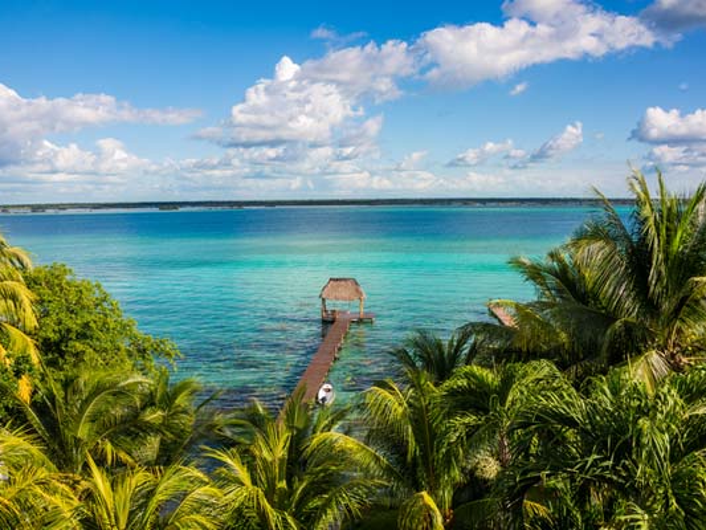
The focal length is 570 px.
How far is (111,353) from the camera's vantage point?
14.8 m

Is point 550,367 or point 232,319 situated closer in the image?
point 550,367

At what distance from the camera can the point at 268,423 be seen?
9237 mm

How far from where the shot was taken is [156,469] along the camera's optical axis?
10.2m

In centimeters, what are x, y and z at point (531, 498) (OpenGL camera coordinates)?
(247, -323, -785)

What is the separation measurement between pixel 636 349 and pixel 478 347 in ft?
10.4

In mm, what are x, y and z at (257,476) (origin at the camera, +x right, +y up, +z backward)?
(-1305, -2890, -7711)

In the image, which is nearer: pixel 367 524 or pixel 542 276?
pixel 367 524

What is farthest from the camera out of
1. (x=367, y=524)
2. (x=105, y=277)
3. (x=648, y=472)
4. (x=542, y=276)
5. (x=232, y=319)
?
(x=105, y=277)

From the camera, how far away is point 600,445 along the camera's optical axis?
15.9 feet

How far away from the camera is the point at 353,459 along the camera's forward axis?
8.25 meters

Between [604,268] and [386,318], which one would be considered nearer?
[604,268]

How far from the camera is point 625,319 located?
8.92m

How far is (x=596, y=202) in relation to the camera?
9903 mm

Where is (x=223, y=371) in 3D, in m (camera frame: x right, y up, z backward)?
(-5.38, -4.42, -23.33)

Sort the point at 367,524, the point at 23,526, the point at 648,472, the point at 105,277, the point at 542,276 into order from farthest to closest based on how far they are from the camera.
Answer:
the point at 105,277 > the point at 542,276 > the point at 367,524 > the point at 23,526 > the point at 648,472

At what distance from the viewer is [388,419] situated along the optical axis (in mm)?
8579

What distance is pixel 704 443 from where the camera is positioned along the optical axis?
5.04 metres

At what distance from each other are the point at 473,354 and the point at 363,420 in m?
4.21

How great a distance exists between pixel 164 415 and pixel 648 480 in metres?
8.47

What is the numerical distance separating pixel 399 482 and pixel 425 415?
1.09m

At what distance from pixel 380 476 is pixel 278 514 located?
1908mm

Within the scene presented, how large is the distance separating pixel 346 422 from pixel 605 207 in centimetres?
944
